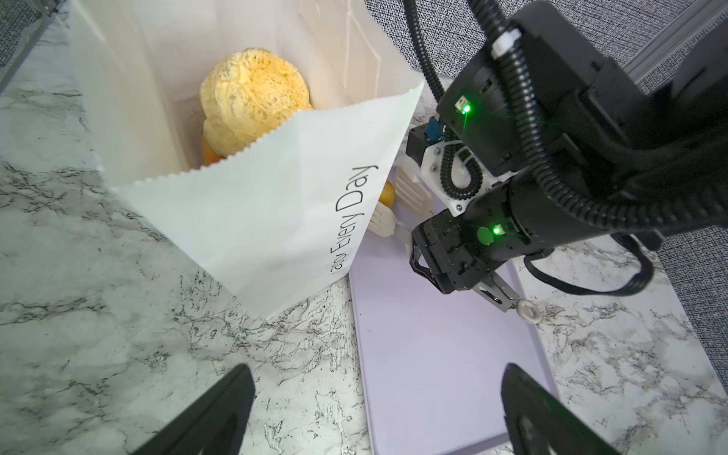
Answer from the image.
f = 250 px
<question>To line the hand up with the round speckled bun, how far left or right, and how far up or down? Give it in centimeters. Round it.</question>
<answer>About 9 centimeters left and 9 centimeters up.</answer>
<question>to get to the white paper bag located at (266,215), which way does the gripper go and how far on each axis
Give it in centimeters. Round it.</question>
<answer>You'd move 5 centimeters left, 4 centimeters up and 4 centimeters forward.</answer>
<question>how far till the fingertips are even with the round speckled bun
Give it in centimeters. Round it.</question>
<answer>About 15 centimeters.</answer>
